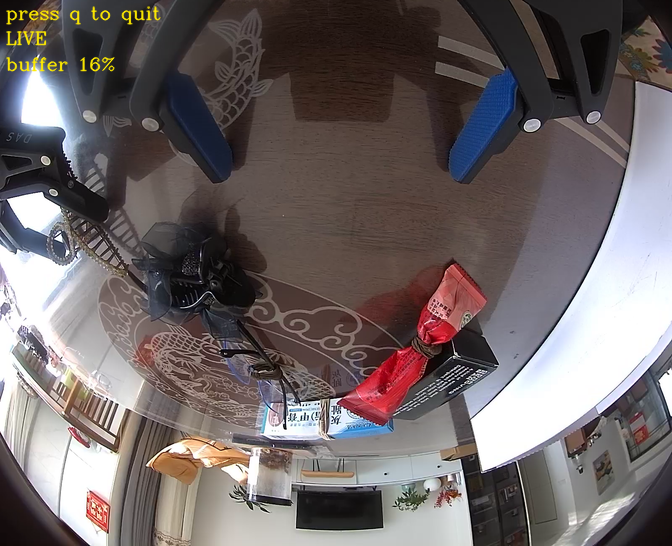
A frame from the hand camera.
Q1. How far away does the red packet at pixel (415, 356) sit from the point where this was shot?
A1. 14.7 centimeters

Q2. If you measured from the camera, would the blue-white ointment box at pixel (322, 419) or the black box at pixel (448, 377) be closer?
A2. the black box

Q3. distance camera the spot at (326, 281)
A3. 15.2 centimeters

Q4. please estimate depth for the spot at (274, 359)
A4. 20.0 centimeters

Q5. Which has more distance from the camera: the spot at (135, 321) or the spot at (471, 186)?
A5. the spot at (135, 321)

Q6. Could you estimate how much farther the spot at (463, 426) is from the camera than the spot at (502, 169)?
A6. 23.4 centimeters

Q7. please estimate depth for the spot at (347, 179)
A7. 11.8 centimeters

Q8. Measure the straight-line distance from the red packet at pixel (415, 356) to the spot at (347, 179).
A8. 11.1 centimeters

